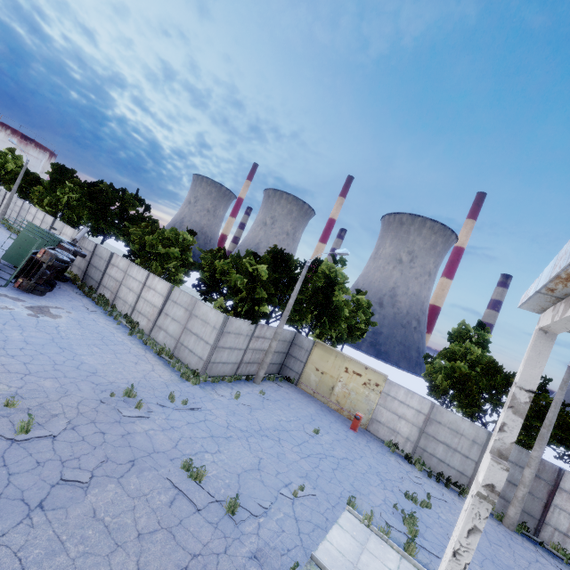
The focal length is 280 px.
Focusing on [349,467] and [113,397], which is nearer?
[113,397]

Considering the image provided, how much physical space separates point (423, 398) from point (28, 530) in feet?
60.8

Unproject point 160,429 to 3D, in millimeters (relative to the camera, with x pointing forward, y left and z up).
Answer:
(10141, 4421, -5150)

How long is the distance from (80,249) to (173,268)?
8.03 m

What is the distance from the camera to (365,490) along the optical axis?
470 inches

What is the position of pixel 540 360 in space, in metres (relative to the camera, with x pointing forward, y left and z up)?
(5.70, -5.10, -1.50)

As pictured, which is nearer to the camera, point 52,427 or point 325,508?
point 52,427

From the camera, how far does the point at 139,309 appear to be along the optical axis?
66.1 ft

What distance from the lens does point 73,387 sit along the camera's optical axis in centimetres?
1035

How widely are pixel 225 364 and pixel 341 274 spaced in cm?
1482

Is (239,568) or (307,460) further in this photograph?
(307,460)

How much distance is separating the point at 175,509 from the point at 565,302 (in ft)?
31.6

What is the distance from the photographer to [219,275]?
2047cm

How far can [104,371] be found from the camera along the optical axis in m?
12.3

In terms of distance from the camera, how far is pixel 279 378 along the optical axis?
21.5 metres

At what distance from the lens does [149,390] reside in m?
12.4

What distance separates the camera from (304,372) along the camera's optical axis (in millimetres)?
22125

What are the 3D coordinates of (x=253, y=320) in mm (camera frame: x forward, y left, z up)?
(18219, 2021, -2249)

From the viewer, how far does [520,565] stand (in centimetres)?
1134

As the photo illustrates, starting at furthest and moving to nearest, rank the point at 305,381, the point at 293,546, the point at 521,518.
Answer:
the point at 305,381 > the point at 521,518 > the point at 293,546

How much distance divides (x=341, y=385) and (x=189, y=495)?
14.4 m

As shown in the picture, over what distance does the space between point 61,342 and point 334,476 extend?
13625 mm

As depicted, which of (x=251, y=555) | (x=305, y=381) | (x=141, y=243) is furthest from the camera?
(x=141, y=243)
